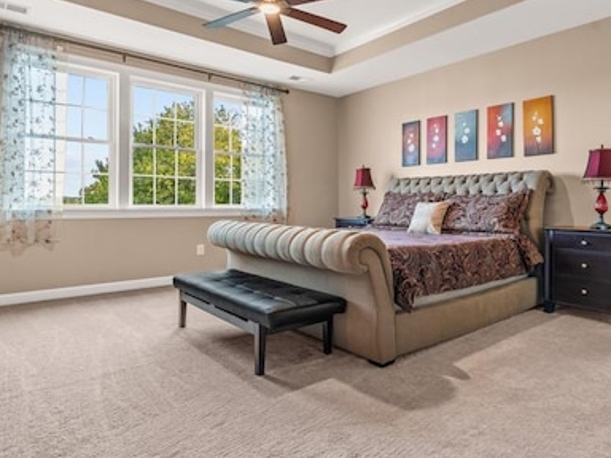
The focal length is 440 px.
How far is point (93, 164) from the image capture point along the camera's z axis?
4.88 m

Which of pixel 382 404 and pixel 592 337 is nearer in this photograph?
pixel 382 404

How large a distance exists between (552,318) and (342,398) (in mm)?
2224

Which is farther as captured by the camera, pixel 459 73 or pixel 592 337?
pixel 459 73

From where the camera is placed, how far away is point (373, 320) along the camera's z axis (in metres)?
2.57

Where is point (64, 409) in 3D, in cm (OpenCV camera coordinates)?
(-111, 84, 226)

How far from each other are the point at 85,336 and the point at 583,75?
4.64 m

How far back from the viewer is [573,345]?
2817mm

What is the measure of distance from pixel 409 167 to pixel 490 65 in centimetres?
153

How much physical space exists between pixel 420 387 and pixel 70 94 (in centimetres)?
442

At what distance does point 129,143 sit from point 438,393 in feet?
13.7

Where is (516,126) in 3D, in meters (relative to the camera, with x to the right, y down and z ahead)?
(2.19, -1.06, 4.28)

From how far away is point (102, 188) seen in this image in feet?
16.2

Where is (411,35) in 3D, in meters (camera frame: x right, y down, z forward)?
(1.09, -1.97, 4.31)

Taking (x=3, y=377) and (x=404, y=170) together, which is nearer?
(x=3, y=377)

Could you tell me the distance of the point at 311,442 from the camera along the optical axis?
1851 millimetres

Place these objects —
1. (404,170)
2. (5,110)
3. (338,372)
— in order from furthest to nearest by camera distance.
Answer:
(404,170), (5,110), (338,372)

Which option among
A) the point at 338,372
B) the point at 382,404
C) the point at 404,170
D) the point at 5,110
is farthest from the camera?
the point at 404,170

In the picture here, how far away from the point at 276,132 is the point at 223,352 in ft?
11.8

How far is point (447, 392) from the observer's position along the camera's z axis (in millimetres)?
2227

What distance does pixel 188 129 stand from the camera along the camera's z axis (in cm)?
544

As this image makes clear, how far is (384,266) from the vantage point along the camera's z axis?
255 centimetres

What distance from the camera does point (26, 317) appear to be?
13.0ft
